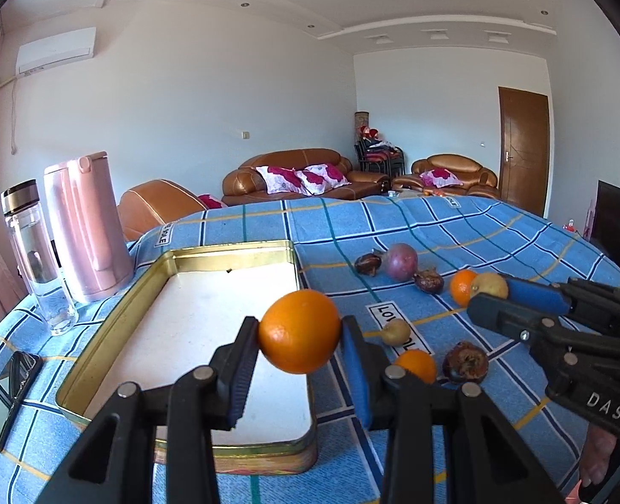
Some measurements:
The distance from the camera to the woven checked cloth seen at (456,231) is 47.3 centimeters.
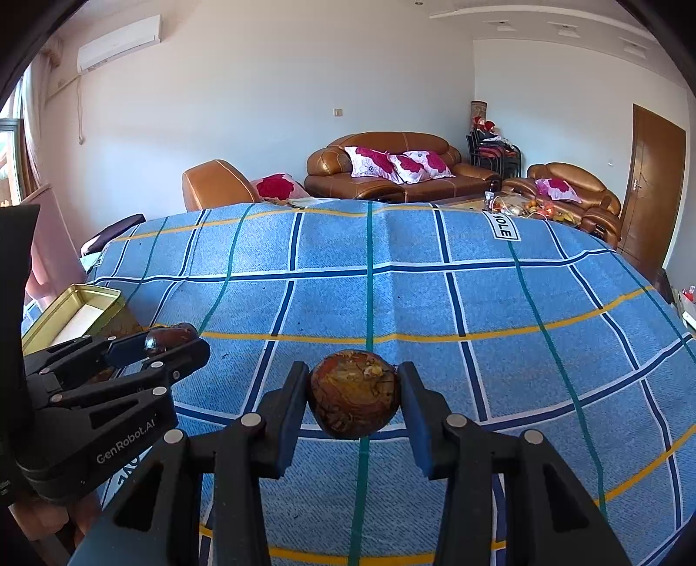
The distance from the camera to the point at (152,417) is 7.6 centimeters.
